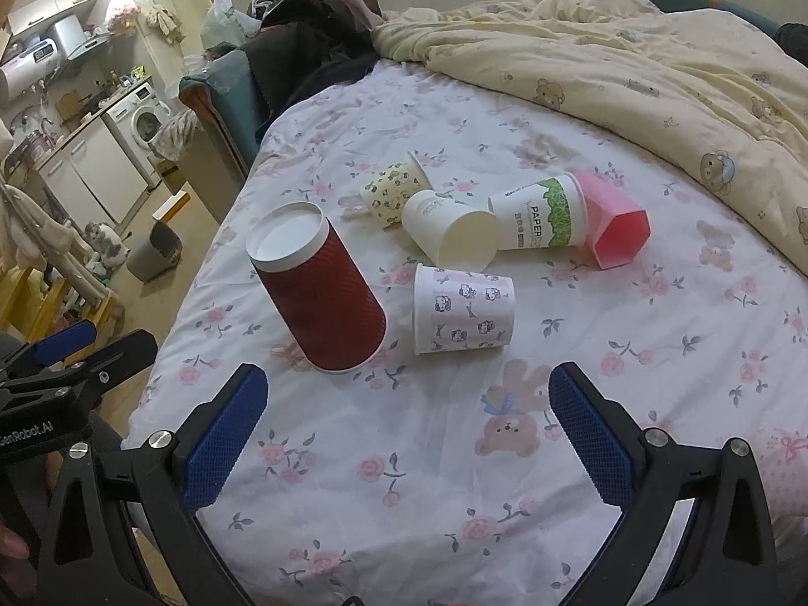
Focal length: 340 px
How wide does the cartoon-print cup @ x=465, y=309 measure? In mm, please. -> Approx. 70 mm
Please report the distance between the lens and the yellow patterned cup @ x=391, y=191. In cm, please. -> Approx. 35.0 cm
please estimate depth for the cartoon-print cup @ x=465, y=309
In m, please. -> Approx. 0.231 m
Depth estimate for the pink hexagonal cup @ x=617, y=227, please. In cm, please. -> Approx. 25.6 cm
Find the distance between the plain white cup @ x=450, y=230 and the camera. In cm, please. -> Approx. 27.3 cm
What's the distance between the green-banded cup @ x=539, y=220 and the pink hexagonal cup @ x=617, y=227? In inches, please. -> Approx. 2.8 in
